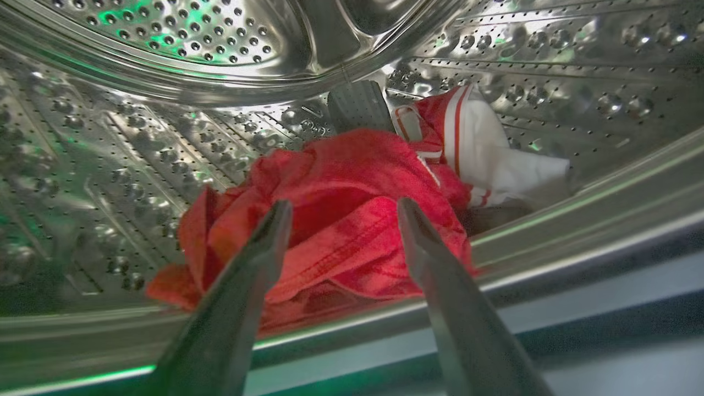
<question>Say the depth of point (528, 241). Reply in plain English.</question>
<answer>Roughly 12.9 centimetres.</answer>
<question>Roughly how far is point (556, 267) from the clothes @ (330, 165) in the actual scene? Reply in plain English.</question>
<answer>About 11.9 centimetres, straight-line.</answer>
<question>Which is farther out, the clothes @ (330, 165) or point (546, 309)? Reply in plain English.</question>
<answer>The clothes @ (330, 165) lies farther out.</answer>
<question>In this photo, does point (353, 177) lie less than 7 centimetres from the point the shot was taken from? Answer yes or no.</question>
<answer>no</answer>
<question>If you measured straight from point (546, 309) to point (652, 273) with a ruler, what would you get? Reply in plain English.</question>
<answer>The distance is about 3.9 centimetres.</answer>
